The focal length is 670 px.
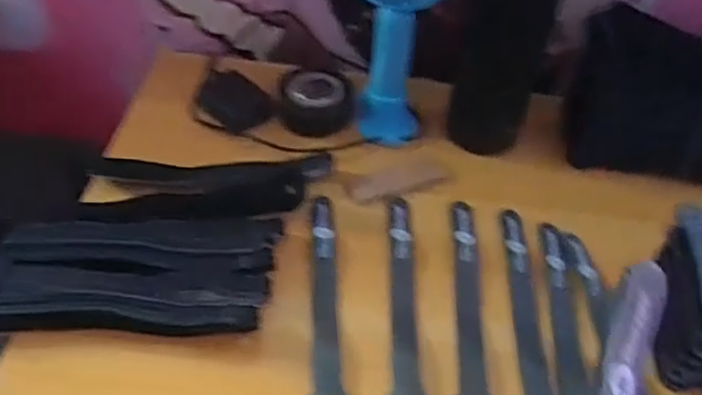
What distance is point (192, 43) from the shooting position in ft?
2.52

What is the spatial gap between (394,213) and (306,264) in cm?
9.6

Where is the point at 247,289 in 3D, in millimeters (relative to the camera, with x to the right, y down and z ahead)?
(-75, 66, 482)

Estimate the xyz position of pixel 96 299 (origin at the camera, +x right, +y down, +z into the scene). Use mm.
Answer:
(-175, 70, 460)

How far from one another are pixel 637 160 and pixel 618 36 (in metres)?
0.12

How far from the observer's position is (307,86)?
2.210 feet

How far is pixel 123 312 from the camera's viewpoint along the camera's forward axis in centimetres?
45.8

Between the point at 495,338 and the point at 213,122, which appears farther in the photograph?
the point at 213,122

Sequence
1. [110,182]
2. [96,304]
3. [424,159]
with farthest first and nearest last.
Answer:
1. [424,159]
2. [110,182]
3. [96,304]

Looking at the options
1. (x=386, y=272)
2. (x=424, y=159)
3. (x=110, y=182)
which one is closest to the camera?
(x=386, y=272)

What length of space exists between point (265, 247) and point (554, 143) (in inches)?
12.96

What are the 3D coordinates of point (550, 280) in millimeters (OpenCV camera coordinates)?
(158, 66, 529)

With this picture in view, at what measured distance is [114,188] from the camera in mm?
572

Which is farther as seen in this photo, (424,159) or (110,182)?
(424,159)

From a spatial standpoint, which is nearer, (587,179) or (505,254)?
(505,254)

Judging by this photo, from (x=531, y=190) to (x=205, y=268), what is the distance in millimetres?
307

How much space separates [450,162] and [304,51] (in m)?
0.23

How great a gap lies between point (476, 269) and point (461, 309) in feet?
0.14

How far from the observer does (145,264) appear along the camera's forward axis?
48.4 centimetres

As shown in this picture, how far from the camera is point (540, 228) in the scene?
56.9 centimetres

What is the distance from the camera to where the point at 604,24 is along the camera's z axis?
25.18 inches

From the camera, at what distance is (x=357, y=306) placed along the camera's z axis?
0.49 metres

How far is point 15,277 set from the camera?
1.497 feet
